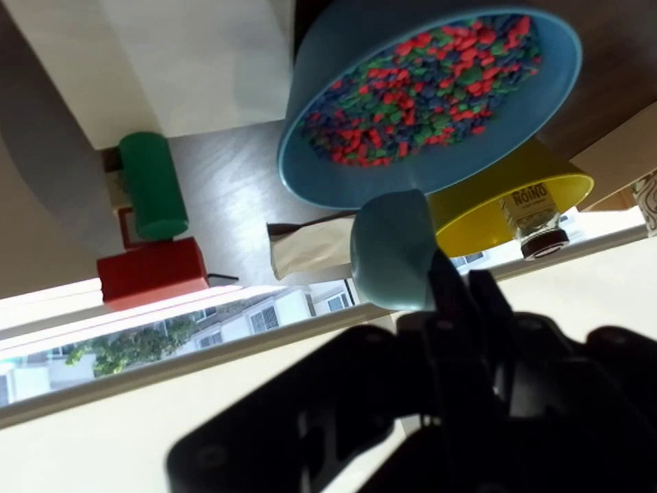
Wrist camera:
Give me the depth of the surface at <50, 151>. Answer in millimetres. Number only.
302
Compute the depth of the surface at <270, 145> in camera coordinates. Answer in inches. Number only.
14.2
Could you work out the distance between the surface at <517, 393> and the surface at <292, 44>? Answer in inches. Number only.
8.8
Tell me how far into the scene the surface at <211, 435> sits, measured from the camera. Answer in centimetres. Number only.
9.0
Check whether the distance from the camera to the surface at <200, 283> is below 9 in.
No
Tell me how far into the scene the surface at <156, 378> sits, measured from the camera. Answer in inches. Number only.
38.8
